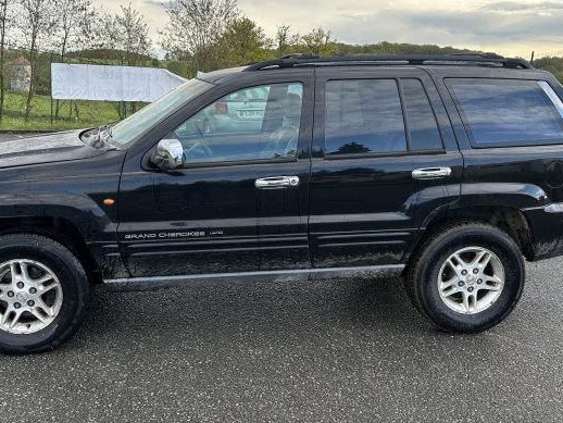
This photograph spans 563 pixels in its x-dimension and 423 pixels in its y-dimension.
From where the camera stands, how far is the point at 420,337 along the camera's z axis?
3.77 meters

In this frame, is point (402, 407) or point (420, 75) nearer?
point (402, 407)

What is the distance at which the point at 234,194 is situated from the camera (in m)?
3.40

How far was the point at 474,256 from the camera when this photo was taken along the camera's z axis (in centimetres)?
380

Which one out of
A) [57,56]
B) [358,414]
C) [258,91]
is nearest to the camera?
[358,414]

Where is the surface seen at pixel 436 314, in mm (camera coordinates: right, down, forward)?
(1038, 688, 3740)

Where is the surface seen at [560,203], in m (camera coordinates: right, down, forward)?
(1.91, -0.06, 3.78)

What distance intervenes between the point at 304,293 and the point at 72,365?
187 cm

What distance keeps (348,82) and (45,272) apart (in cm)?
230

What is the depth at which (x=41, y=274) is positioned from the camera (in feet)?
11.3

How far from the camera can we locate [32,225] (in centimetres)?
340

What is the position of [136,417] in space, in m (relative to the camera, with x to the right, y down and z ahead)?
(-0.74, 1.05, 2.86)

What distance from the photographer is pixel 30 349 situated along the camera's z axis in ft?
11.2

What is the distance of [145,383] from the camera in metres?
3.16

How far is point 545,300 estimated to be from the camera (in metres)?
4.42

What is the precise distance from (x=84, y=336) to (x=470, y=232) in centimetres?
266

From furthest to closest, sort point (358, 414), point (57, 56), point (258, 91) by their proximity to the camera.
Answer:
point (57, 56) > point (258, 91) > point (358, 414)

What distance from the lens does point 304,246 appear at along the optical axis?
3581 millimetres

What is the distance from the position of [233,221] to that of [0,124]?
15584mm

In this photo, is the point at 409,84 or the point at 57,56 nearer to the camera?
the point at 409,84

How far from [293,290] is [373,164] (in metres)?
1.46

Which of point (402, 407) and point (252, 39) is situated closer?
point (402, 407)

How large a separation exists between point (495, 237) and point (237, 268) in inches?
67.9
